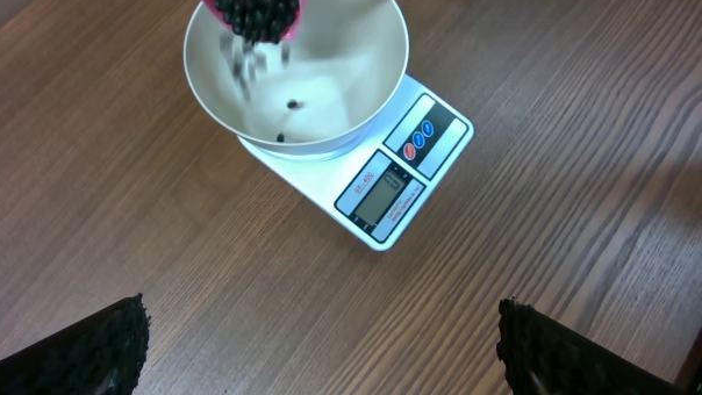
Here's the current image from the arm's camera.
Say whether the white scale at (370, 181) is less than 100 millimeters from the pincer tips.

no

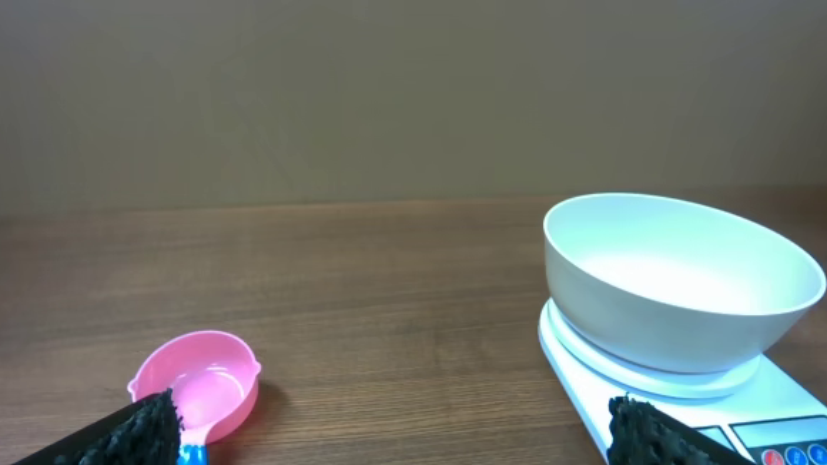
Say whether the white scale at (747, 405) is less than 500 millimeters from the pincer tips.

yes

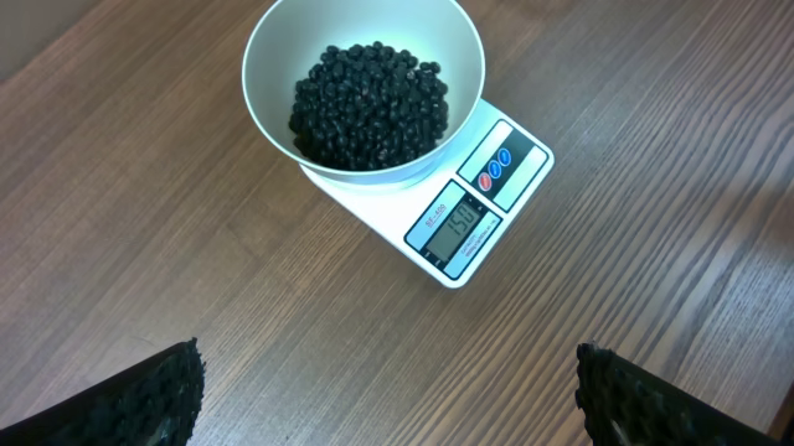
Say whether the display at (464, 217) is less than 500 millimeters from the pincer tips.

yes

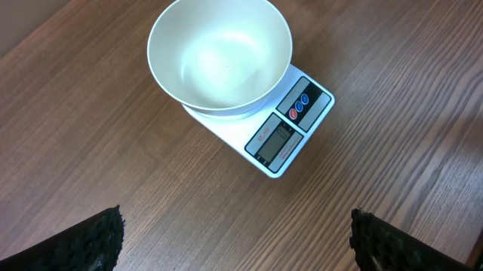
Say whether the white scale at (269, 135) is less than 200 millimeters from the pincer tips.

no

